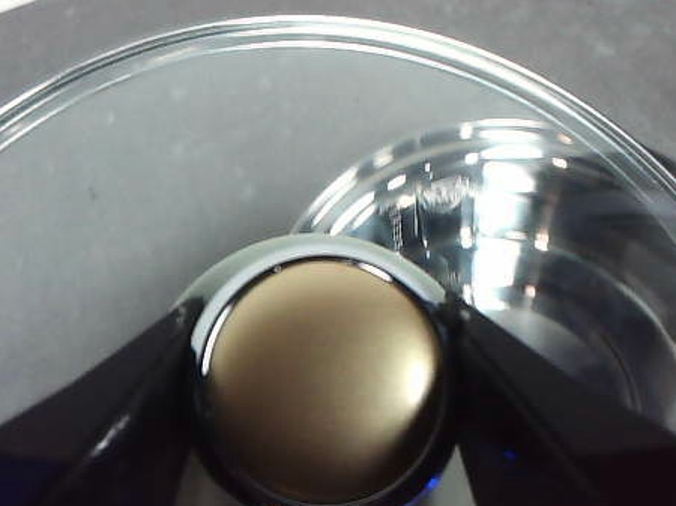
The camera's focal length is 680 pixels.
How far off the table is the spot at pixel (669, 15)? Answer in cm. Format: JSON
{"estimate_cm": 0.0}
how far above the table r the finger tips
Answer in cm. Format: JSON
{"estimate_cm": 30.6}
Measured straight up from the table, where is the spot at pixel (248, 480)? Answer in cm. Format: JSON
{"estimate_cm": 32.4}
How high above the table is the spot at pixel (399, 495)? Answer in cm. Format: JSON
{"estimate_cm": 32.0}
